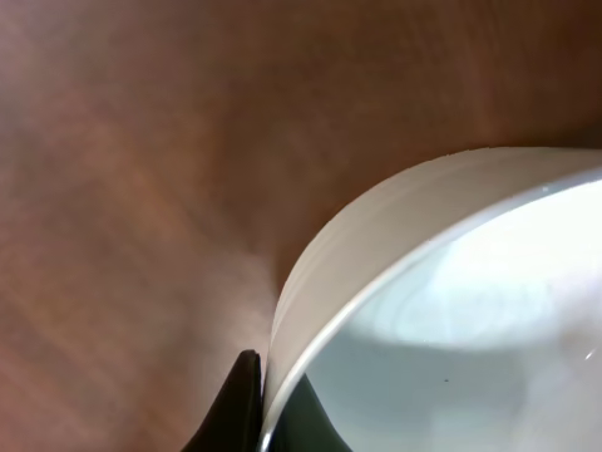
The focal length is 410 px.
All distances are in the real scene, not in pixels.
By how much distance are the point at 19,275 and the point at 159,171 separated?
51mm

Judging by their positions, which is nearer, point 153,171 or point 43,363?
point 153,171

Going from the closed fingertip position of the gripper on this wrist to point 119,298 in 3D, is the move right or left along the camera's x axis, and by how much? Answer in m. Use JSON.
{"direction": "left", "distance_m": 0.042}

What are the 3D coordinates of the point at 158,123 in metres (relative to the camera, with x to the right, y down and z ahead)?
(-0.032, -0.023, 0.088)

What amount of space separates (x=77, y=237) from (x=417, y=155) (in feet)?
0.28

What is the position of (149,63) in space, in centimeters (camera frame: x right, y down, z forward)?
(-3.1, -3.4, 8.2)

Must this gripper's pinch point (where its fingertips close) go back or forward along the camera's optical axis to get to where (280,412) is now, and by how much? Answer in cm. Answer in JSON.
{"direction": "back", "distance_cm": 2.8}

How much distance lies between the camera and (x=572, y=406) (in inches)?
5.00

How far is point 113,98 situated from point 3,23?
0.02 m

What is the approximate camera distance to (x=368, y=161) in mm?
96

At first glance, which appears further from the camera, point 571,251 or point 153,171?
point 571,251

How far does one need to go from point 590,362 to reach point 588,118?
0.241 ft

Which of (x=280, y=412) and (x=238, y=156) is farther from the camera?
(x=238, y=156)

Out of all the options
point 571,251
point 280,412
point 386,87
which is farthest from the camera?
point 571,251

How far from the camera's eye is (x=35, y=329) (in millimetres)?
112

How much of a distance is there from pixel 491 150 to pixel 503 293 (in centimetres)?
4.7

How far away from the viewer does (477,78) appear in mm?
90

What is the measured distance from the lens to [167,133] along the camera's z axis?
8.9 cm

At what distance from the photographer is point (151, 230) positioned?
0.10 m

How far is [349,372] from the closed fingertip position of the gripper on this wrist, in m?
0.04

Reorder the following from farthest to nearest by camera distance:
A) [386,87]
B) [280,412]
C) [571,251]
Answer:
1. [571,251]
2. [386,87]
3. [280,412]

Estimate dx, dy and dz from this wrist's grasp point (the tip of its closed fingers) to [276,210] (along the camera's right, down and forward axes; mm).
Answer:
(2, -38, 6)

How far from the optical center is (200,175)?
0.09 meters

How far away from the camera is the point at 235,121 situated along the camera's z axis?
8.9cm

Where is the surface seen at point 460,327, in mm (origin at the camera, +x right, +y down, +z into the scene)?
(47, 30, 125)

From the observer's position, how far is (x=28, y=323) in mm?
110

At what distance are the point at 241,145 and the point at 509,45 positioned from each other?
0.196ft
